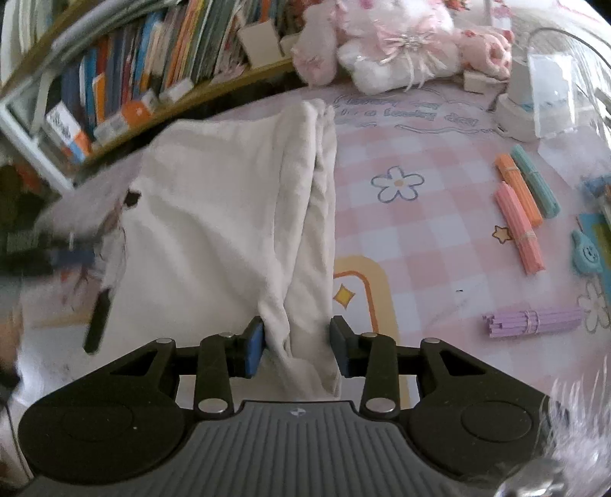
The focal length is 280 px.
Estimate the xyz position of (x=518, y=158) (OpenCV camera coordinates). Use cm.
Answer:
(19.6, -8.5, 18.4)

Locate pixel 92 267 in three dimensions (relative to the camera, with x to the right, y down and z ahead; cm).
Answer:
(-26.3, 1.6, 30.4)

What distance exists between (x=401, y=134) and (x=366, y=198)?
0.095 meters

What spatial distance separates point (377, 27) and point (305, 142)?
0.202 meters

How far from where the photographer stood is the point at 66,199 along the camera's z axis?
50.0 cm

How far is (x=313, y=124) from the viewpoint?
20.3 centimetres

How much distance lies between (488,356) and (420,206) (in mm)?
122

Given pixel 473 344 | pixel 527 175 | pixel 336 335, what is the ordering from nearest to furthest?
pixel 336 335, pixel 473 344, pixel 527 175

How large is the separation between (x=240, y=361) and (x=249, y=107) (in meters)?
0.394

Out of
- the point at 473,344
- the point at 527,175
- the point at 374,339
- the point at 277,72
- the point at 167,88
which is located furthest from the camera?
the point at 167,88

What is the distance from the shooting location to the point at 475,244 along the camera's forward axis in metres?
0.172

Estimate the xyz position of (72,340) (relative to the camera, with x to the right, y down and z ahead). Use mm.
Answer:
(-251, 97, 238)

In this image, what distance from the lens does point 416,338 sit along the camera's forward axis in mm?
154

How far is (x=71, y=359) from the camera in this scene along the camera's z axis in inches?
8.64

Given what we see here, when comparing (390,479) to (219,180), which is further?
(219,180)

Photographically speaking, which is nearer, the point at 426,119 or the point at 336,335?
the point at 336,335

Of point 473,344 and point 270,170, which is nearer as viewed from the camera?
point 473,344

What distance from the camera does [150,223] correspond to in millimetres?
216

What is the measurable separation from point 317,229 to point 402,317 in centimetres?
7.6

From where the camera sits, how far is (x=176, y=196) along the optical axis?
0.741 feet

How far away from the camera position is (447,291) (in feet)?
0.534

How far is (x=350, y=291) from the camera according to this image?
0.607 ft
